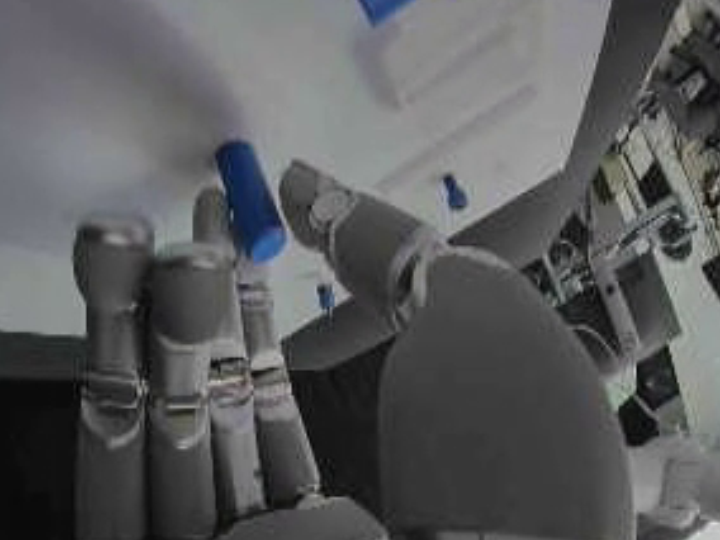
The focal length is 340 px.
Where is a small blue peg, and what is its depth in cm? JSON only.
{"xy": [252, 201], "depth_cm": 11.8}
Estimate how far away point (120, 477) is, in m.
0.068
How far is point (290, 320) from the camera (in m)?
0.389
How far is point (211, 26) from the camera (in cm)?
9.0
